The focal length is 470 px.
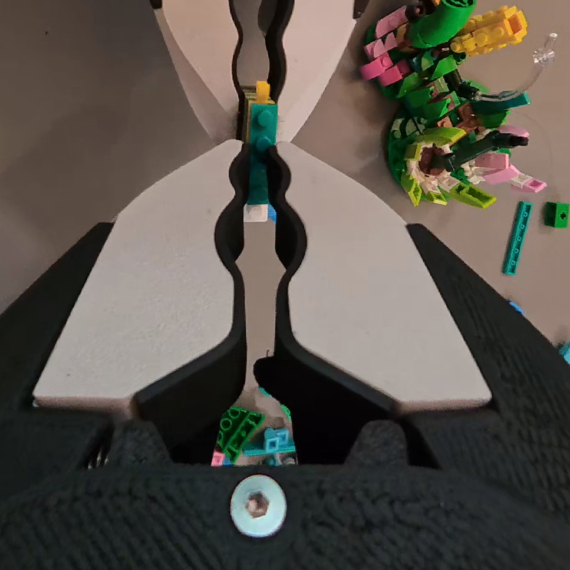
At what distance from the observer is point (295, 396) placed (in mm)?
80

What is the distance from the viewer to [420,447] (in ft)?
0.219

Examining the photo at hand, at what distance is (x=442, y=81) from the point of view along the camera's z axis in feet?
0.776

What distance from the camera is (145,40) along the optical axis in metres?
0.210

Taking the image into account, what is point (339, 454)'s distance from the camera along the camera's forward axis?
0.305 meters

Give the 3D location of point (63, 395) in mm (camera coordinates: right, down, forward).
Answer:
(-30, 14, 68)

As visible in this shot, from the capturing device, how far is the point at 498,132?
0.763 ft

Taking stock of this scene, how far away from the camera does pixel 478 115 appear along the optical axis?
0.258 meters

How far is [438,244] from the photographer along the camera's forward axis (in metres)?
0.093

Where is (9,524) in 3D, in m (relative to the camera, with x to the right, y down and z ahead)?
(-0.028, 0.023, 0.054)

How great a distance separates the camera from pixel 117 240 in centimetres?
9.0

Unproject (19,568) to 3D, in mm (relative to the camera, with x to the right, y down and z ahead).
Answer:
(-26, 26, 52)
